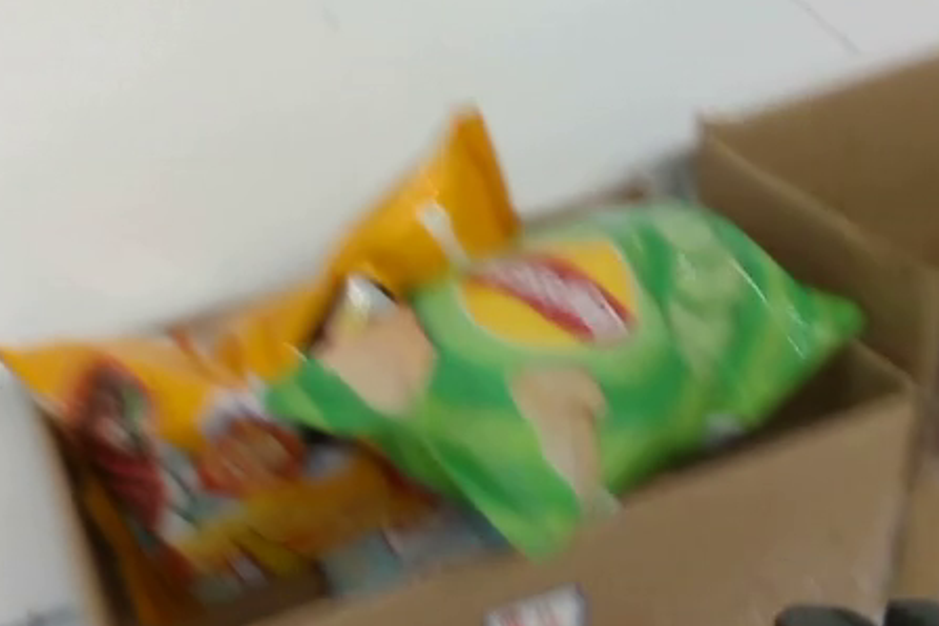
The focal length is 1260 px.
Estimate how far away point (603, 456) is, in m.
0.423
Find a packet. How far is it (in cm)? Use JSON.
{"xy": [534, 381], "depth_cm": 42.3}
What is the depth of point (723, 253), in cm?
48.4
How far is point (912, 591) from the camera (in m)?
0.569
